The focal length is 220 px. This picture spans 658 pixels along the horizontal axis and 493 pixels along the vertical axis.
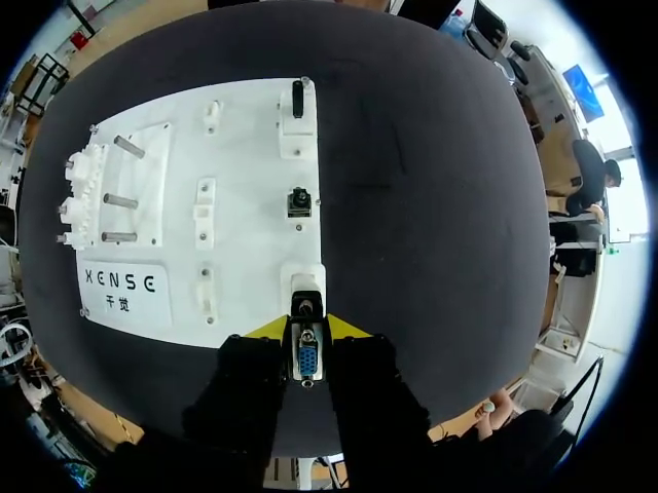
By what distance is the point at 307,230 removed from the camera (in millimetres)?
174

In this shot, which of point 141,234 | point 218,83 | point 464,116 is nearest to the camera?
point 141,234

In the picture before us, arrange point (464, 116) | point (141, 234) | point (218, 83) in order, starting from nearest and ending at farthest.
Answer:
point (141, 234)
point (218, 83)
point (464, 116)

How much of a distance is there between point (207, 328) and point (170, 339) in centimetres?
4.8

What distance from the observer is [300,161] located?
173mm

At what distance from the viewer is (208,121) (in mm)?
155

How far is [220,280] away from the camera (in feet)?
0.542

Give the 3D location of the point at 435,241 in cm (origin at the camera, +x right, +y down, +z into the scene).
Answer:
(12.1, 0.2, 20.0)

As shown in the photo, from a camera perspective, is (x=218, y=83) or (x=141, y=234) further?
(x=218, y=83)

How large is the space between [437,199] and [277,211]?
161 mm

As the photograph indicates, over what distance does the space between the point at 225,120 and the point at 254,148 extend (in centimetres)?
4.4

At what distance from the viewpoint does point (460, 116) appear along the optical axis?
8.19 inches

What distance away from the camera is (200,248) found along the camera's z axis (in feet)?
0.532

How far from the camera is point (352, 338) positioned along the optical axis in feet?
0.271

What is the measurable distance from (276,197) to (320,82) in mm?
138

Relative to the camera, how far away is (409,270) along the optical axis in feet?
0.641

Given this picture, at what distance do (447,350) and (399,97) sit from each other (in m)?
0.305

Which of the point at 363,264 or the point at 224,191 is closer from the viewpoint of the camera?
the point at 224,191

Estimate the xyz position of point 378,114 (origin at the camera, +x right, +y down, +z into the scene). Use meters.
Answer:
(0.064, -0.131, 0.193)

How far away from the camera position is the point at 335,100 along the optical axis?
18.8 cm

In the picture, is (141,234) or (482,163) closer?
(141,234)

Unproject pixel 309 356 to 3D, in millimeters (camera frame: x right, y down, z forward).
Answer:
(-3, 55, 92)

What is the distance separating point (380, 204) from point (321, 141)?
80 millimetres
